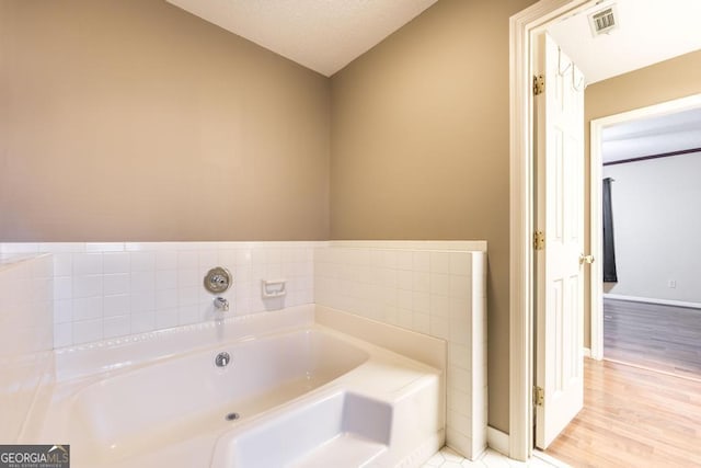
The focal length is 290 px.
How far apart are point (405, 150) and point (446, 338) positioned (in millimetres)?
1142

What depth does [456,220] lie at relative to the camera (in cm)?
157

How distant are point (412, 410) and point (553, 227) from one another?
113cm

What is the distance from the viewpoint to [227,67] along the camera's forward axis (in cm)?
191

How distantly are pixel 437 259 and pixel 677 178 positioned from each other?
213 inches

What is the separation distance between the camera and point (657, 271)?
4.52m

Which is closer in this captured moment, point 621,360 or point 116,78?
point 116,78

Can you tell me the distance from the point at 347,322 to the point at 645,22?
2.67m

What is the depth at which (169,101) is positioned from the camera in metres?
1.68

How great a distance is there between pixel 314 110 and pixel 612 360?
3305 mm

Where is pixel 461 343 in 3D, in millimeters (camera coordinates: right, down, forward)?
(531, 523, 1363)

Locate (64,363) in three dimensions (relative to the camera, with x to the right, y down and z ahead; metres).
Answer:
(-1.36, 0.61, 1.35)

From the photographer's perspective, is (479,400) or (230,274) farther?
(230,274)

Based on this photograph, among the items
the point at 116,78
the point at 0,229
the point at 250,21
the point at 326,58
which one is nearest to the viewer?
the point at 0,229

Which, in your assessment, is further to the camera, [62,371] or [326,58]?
[326,58]

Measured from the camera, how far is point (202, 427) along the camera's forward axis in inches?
59.1

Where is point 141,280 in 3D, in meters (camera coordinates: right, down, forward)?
(-1.14, 0.25, 1.56)

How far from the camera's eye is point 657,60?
7.04 ft

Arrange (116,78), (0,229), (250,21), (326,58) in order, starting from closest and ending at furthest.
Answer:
(0,229), (116,78), (250,21), (326,58)

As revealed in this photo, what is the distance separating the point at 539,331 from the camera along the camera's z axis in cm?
140

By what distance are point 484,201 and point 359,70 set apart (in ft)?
4.70

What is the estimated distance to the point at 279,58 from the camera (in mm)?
2158

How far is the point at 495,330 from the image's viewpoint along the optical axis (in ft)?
4.61
